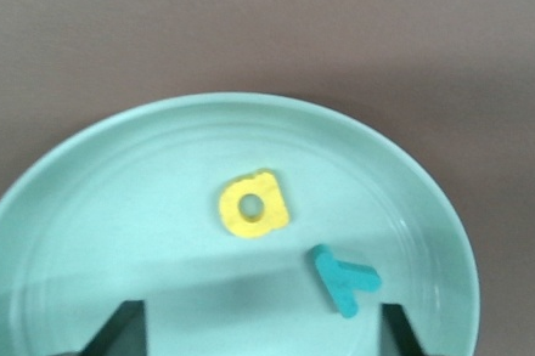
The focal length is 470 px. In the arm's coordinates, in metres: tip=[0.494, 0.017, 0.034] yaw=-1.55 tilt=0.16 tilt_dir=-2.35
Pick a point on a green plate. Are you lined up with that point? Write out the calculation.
Green plate: at (63, 220)
Going straight down, the gripper lands at: (261, 272)
Gap right in the picture: about -0.074 m
Gap up in the picture: about 0.030 m
Picture right, in the arm's axes = (cos(yaw), sin(yaw)) = (cos(-1.55), sin(-1.55)) = (0.021, -1.000)
Picture up, in the arm's axes = (-sin(yaw), cos(yaw)) = (1.000, 0.021)
Move = gap right * picture right + gap up * picture up = -0.074 * (0.021, -1.000) + 0.030 * (1.000, 0.021) = (0.028, 0.075) m
Goal = tip + move = (0.494, 0.017) + (0.028, 0.075) = (0.522, 0.092) m
Distance to move = sqrt(0.028^2 + 0.075^2) = 0.080 m
Lined up (within 0.02 m)? 0.080 >= 0.02, so no
